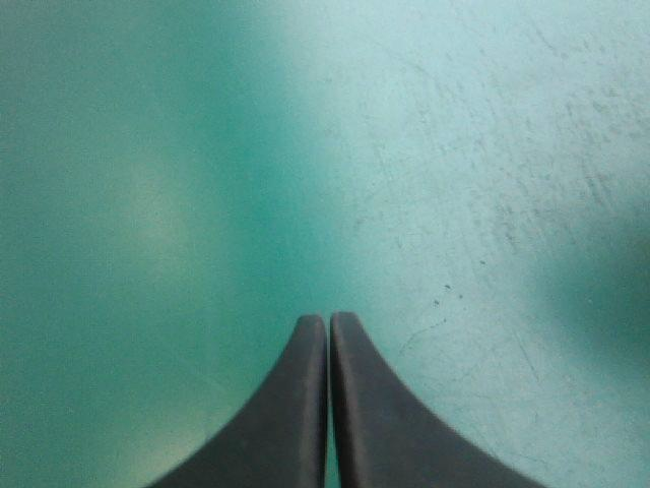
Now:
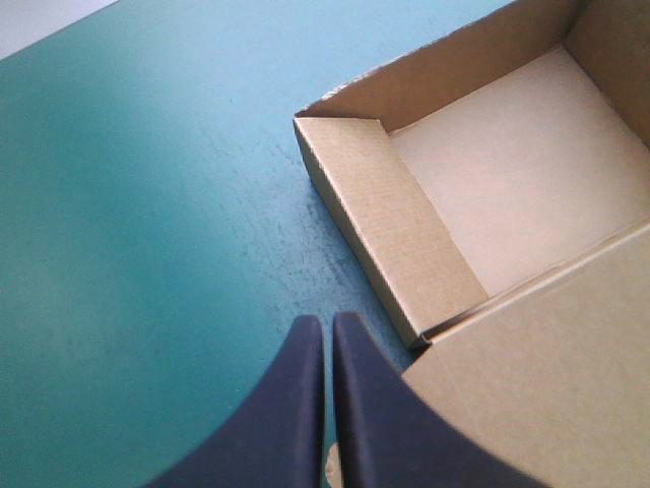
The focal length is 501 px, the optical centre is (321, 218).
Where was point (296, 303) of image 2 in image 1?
[535, 211]
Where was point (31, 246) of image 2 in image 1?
[243, 87]
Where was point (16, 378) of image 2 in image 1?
[206, 212]
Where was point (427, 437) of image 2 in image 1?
on the gripper
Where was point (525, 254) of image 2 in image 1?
out of view
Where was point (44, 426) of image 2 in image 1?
[225, 267]
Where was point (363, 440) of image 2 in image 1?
on the gripper
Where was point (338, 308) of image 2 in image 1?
[591, 229]
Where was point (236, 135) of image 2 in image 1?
[490, 13]
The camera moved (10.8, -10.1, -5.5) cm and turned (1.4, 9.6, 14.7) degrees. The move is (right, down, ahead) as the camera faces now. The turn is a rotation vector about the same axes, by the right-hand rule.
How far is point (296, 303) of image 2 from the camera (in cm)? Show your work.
Same point in image 1: (535, 211)
Lens distortion: small
Without the rotation = (535, 211) rotated by (-1.4, -9.6, -14.7) degrees = (436, 182)
Shift in x = 436 - 296 = 140 px
Pixels from centre = 436 - 321 = 115 px
Depth = (focal length × move right - pixels from centre × move ahead) / shift = (501 × 10.8 - 115 × (-5.5)) / 140 = (5410.8 - (-632.5)) / 140 = 6043.3 / 140 = 43.2 cm
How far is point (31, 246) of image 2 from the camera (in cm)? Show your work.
Same point in image 1: (243, 87)
Lens distortion: small
Without the rotation = (243, 87) rotated by (-1.4, -9.6, -14.7) degrees = (124, 130)
Shift in y = 130 - 246 = -116 px
Pixels from centre = 130 - 218 = -88 px
Depth = (focal length × move down - pixels from centre × move ahead) / shift = (501 × (-10.1) - (-88) × (-5.5)) / (-116) = (-5060.1 - 484) / (-116) = -5544.1 / (-116) = 47.8 cm
